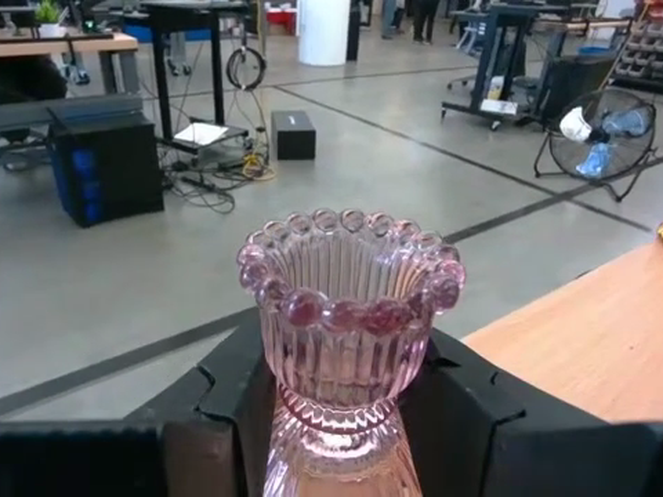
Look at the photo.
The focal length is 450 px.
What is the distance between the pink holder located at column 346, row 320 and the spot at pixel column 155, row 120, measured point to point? Estimated: 3.43 meters.
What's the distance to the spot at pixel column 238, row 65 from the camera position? It's roughly 3.00 meters from the lens.
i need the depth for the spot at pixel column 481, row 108 Around 4.03 meters.
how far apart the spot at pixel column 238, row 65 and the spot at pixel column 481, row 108 About 2.20 meters apart.
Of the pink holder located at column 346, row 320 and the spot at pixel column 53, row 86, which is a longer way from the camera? It's the spot at pixel column 53, row 86.
